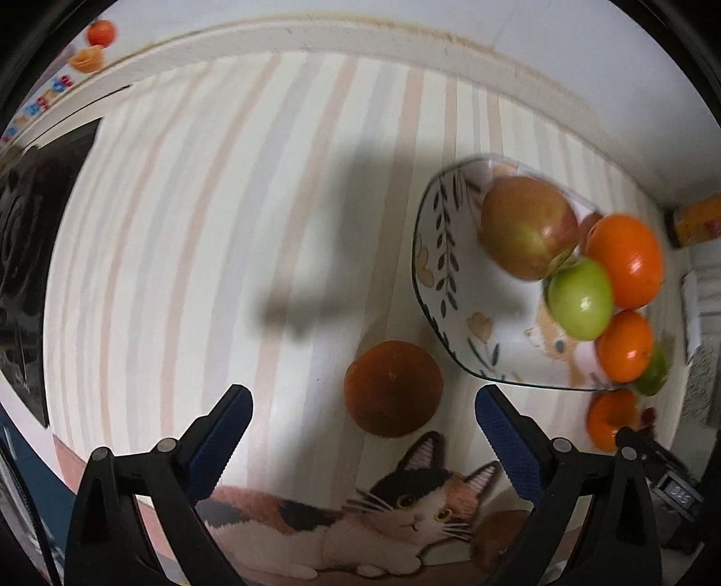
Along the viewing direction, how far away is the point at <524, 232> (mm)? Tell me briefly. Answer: 123 mm from the camera.
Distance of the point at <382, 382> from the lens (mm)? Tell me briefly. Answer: Approximately 124 mm.
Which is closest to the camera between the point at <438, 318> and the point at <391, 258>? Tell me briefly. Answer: the point at <438, 318>
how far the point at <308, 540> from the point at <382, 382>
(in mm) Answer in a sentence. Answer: I get 164 mm.
